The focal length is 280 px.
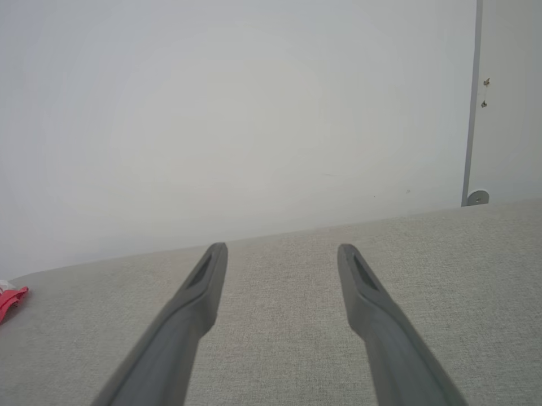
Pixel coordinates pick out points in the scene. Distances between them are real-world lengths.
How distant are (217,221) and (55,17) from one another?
17.90 inches

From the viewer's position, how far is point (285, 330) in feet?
0.856

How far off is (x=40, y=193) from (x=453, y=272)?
31.80 inches

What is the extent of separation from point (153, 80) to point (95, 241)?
437mm

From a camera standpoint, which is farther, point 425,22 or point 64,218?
point 64,218

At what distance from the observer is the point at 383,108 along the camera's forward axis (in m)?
0.470

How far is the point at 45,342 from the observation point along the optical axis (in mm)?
335

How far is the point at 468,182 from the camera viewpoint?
53.5 cm

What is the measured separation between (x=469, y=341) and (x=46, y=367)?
0.409 meters

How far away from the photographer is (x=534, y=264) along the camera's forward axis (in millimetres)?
260

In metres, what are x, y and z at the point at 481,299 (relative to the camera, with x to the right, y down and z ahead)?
(0.186, 0.085, 0.239)

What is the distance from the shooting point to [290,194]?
1.881ft

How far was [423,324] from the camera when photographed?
0.759 feet

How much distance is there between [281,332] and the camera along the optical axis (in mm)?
260

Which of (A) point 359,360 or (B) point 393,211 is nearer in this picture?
(A) point 359,360

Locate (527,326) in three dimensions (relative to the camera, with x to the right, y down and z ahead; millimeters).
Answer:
(202, 97, 209)

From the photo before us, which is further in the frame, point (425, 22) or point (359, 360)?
point (425, 22)

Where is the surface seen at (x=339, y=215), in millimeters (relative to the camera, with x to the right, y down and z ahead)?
(144, 27, 584)

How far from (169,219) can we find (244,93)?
1.080ft

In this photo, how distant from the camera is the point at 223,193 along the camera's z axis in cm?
59.0

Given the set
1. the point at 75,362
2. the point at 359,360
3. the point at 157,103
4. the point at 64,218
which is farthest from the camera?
the point at 64,218

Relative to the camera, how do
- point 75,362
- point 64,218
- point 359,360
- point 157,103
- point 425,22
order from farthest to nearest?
point 64,218 → point 157,103 → point 425,22 → point 75,362 → point 359,360

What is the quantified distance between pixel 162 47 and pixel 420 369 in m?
0.537
